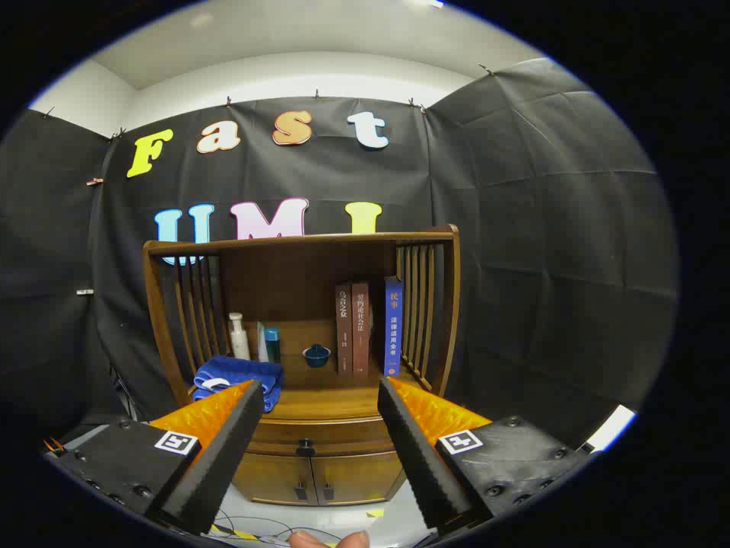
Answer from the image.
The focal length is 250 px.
### Find the distance between the small dark blue lidded bowl at (316, 355) and the camera. (Unit: mm) A rough figure will do.
612 mm

### Work out whether the countertop at (324, 391) or the teal box at (270, 344) is the more distant one.
The teal box

### Please tell me whether the spot at (332, 113) or the pale bottle at (239, 337) is farther from the camera.
The spot at (332, 113)

### How far away does the drawer at (317, 438) sit from the point where this was shot, in mm? A rough figure will do.
373 mm

### Work out how far the small dark blue lidded bowl at (316, 355) is from the pale bottle at (239, 337). (Unit: mm) A rough figure will do.
211 mm

### Which is farther away in this picture, the spot at (305, 374) or the spot at (459, 279)?
The spot at (305, 374)

